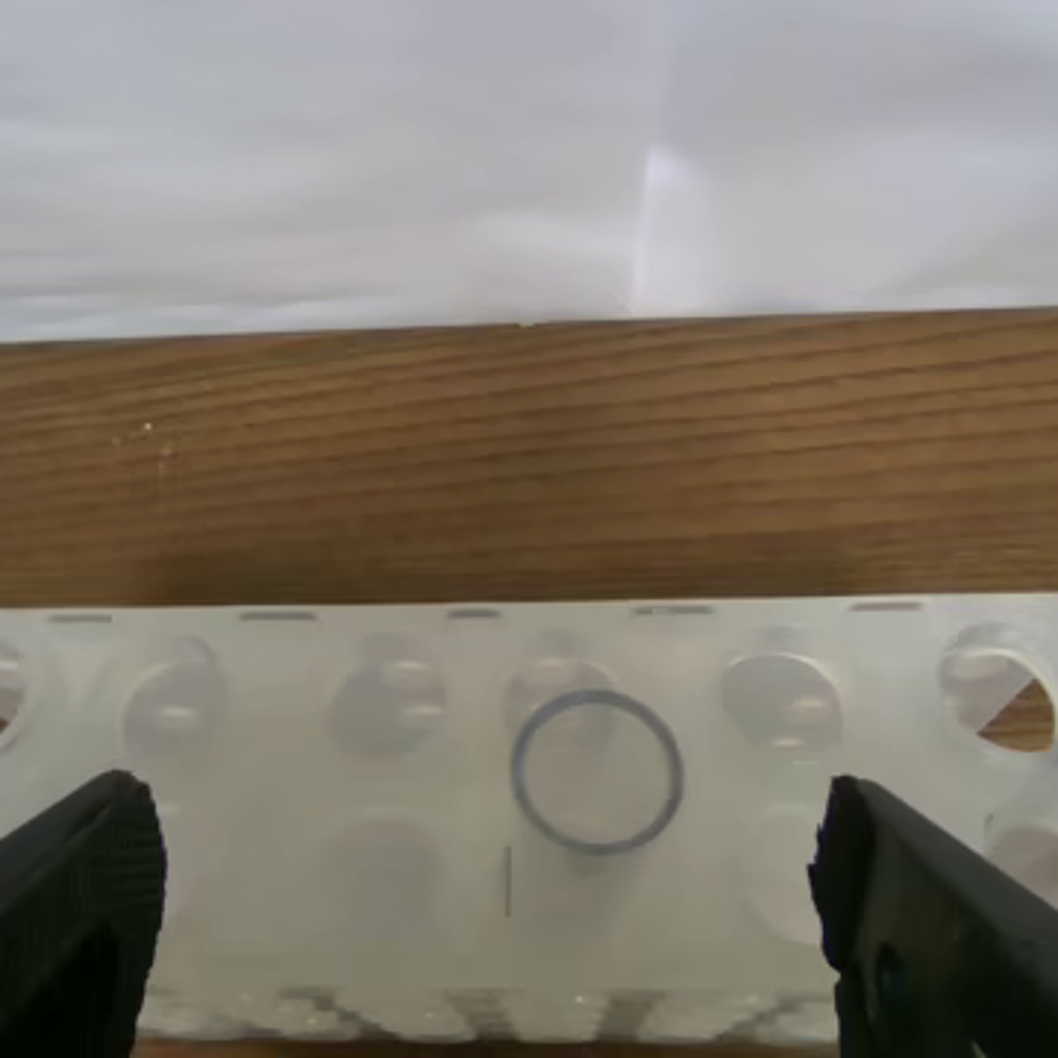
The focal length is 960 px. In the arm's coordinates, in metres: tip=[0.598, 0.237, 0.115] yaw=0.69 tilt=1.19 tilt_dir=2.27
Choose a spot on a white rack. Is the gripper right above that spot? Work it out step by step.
White rack: pixel (433, 886)
Where the gripper would land: (511, 906)
Gap right in the image: about -0.010 m
Gap up in the image: about 0.002 m
Image right, in the arm's axes = (cos(yaw), sin(yaw)) = (cos(0.69), sin(0.69)) = (0.771, 0.637)
Image up, in the arm's axes = (-sin(yaw), cos(yaw)) = (-0.637, 0.771)
Move = gap right * image right + gap up * image up = -0.010 * (0.771, 0.637) + 0.002 * (-0.637, 0.771) = (-0.009, -0.005) m
New position = tip + move = (0.598, 0.237) + (-0.009, -0.005) = (0.589, 0.232) m
Length of the move = sqrt((-0.009)^2 + (-0.005)^2) = 0.010 m
Lined up (within 0.02 m)? 0.010 < 0.02, so yes
